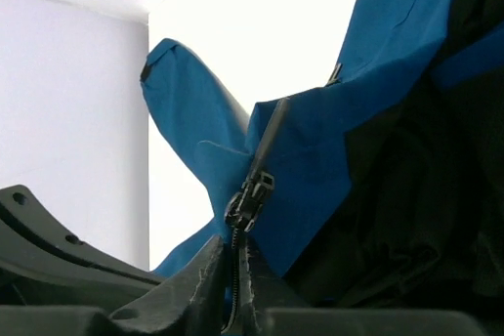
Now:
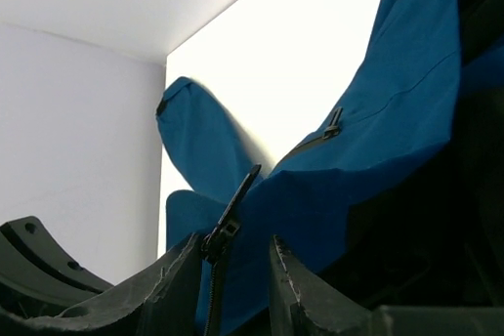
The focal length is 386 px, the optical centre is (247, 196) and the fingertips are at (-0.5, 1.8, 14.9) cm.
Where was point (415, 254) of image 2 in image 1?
[422, 242]
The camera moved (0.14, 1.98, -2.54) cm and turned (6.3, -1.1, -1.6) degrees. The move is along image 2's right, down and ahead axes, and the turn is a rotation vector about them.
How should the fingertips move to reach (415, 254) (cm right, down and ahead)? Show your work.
Match in image 1: (422, 242)
Lens distortion: small
With the camera's turn undone = (422, 242) rotated by (-6.3, 1.1, 1.6) degrees = (433, 292)
Shift in y = 292 - 254 = 38 px
Pixels from centre = 292 - 196 = 96 px
Depth = (focal length * move down - pixels from centre * move ahead) / shift = (386 * 1.98 - 96 * (-2.54)) / 38 = (764.28 - (-243.84)) / 38 = 1008.12 / 38 = 26.5 cm
Right of the camera = (x - centre x) * depth / focal length = (415 - 247) * 26.5 / 386 = 11.5 cm
Down from the camera = (y - centre y) * depth / focal length = (254 - 196) * 26.5 / 386 = 4.0 cm
From the fingertips = (right, down, depth) - fingertips = (11.5, 4.0, 26.5) - (-0.5, 1.8, 14.9) = (12.0, 2.2, 11.6) cm
Between the fingers? no
